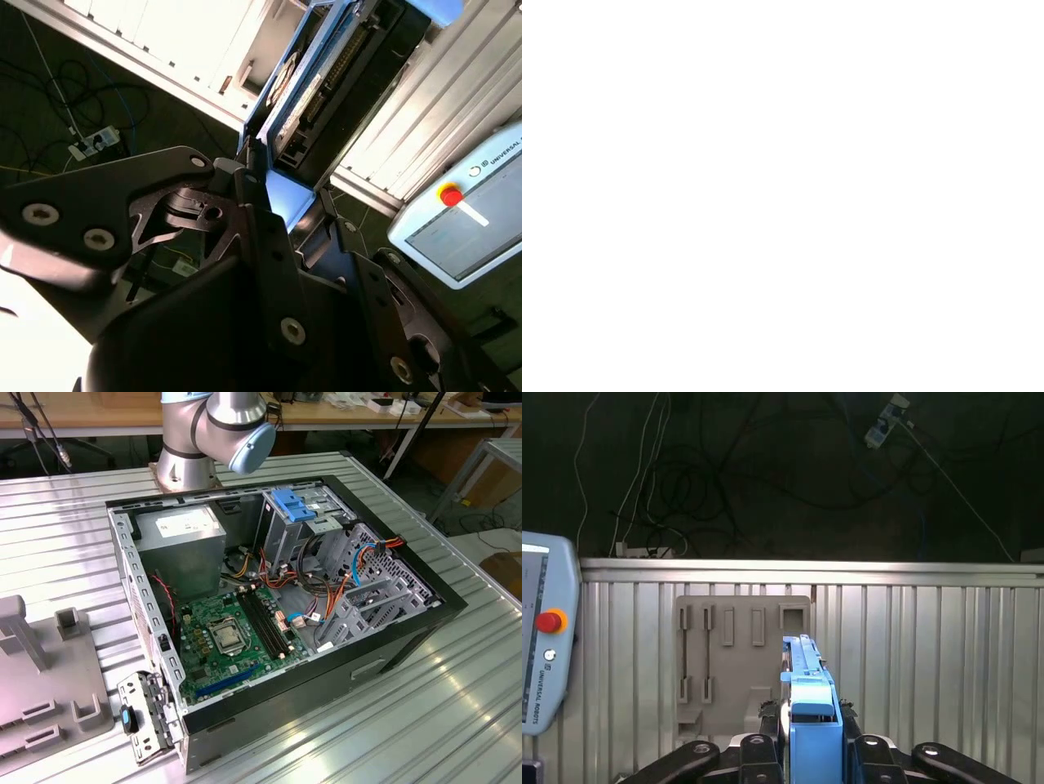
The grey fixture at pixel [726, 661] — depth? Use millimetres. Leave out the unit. 499
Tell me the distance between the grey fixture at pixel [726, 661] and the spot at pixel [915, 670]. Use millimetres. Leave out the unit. 300
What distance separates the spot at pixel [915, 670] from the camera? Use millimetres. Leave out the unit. 512
